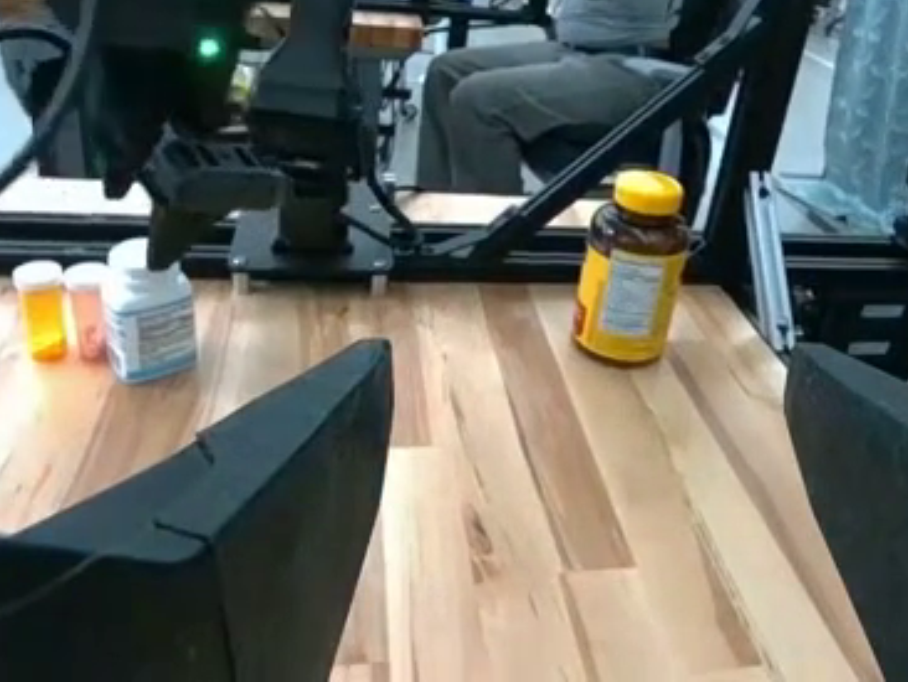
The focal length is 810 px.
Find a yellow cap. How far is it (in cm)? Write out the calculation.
Pixel: (646, 189)
Edges: (616, 194), (683, 194)
Size in the image = 683 - 616 = 67 px
Physical size ≈ 4.7 cm
Distance from the camera = focal length × physical size / size in the image = 810 × 4.7 / 67 = 56.8 cm
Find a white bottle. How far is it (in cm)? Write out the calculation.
Pixel: (150, 323)
Edges: (141, 238), (155, 379)
Size in the image = √((155 - 141)² + (379 - 238)²) = 142 px
Physical size ≈ 9.0 cm
Distance from the camera = focal length × physical size / size in the image = 810 × 9.0 / 142 = 51.3 cm
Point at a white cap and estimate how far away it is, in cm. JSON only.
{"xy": [40, 274], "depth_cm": 50.7}
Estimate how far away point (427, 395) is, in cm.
53.7
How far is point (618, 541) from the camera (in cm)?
44.2
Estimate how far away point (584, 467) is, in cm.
49.3
